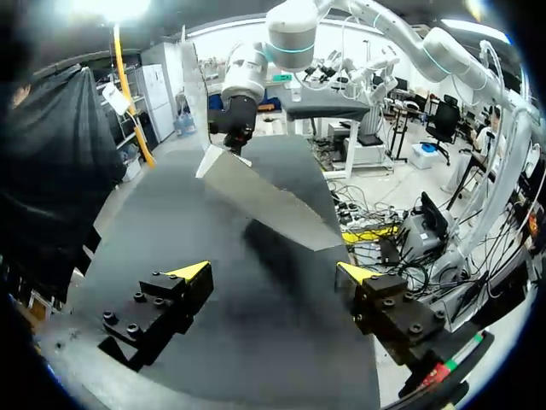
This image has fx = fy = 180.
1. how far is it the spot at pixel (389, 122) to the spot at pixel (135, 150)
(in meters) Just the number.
5.29
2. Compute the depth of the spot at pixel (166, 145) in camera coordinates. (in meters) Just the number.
3.16
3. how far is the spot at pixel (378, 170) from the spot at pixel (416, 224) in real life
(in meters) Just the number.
1.17
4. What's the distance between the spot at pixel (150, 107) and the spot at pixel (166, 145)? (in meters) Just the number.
1.01
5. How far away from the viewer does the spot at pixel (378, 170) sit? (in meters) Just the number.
1.81
